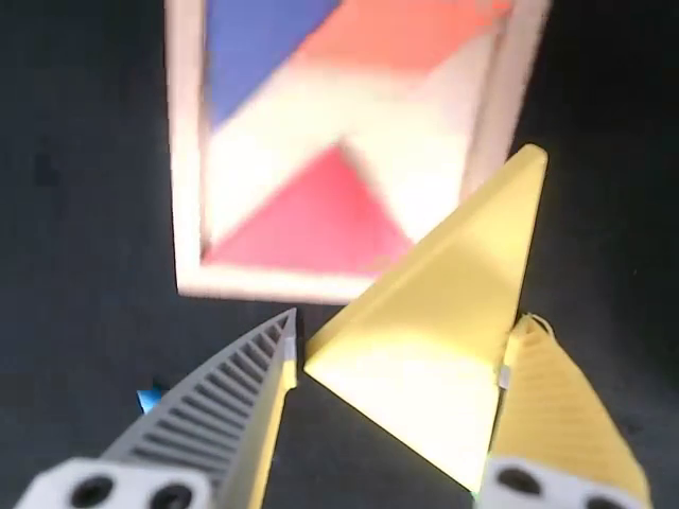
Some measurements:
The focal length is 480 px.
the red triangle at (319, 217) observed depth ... 185 mm
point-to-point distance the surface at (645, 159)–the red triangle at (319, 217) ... 123 mm
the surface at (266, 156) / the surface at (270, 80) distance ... 27 mm
